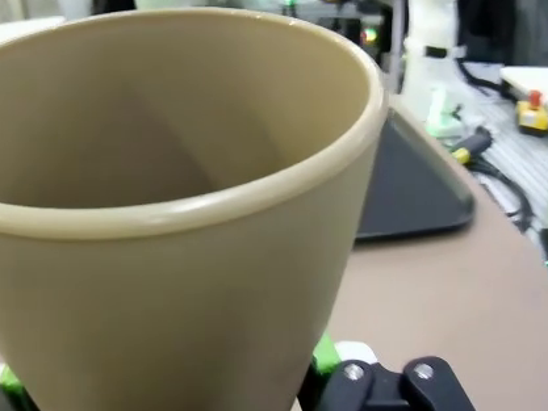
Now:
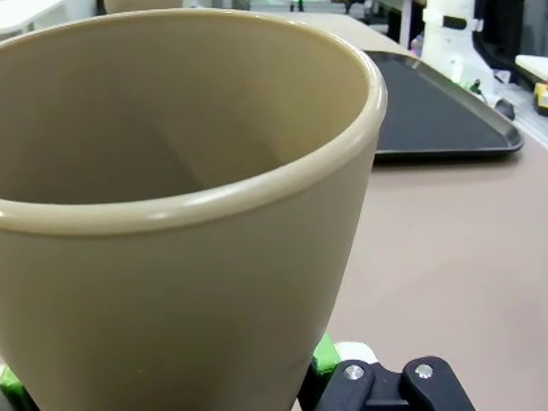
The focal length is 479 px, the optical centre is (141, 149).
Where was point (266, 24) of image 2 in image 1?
on the gripper
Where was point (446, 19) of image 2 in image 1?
[428, 48]
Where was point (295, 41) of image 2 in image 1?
on the gripper
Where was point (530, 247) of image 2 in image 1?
[458, 328]
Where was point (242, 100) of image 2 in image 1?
moved
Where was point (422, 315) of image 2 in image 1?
hidden
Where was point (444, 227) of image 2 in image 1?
[384, 312]
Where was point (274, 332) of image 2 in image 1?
on the gripper
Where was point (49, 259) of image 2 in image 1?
on the gripper
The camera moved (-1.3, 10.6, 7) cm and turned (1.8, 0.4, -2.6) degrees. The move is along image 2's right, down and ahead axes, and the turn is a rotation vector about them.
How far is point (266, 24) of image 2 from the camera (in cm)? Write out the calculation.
Same point in image 1: it moves with the camera, so can't triangulate
Depth: about 10.6 cm
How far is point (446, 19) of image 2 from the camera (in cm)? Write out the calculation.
Same point in image 1: (428, 48)
Lens distortion: too large to triangulate
Depth: about 79.9 cm
